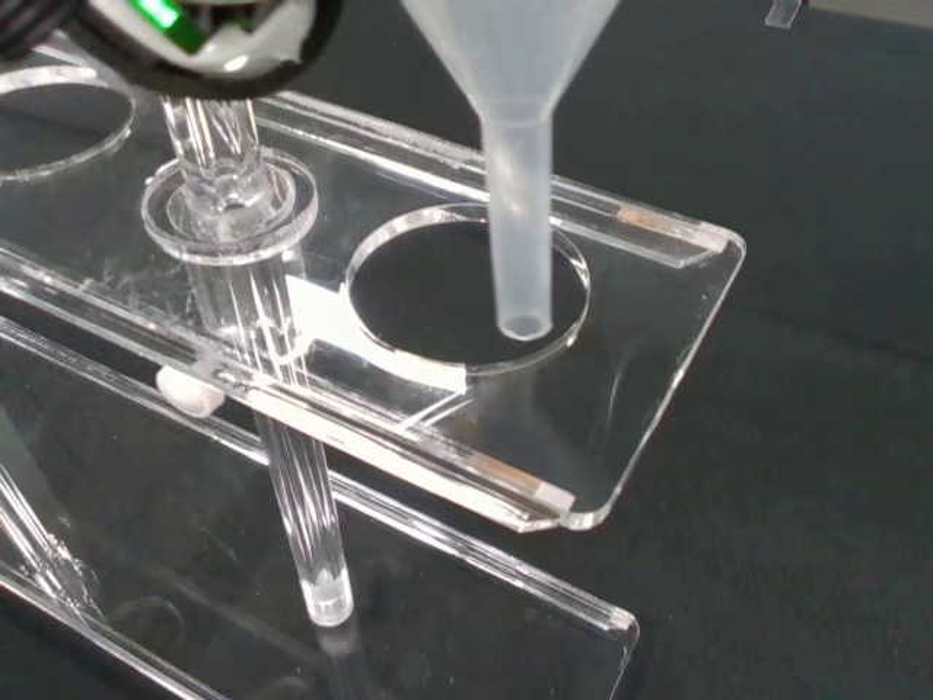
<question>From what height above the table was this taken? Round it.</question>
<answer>About 30 centimetres</answer>
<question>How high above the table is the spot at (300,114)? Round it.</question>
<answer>About 19 centimetres</answer>
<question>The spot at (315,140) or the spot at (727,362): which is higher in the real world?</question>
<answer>The spot at (315,140)</answer>
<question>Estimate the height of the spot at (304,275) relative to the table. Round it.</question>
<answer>About 19 centimetres</answer>
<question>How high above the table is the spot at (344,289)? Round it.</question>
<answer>About 19 centimetres</answer>
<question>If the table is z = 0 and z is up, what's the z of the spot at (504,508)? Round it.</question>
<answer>About 18 centimetres</answer>
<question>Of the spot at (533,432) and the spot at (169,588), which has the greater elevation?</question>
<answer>The spot at (533,432)</answer>
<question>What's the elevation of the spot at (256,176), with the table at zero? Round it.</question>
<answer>About 19 centimetres</answer>
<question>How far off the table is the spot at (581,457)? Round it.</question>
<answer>About 19 centimetres</answer>
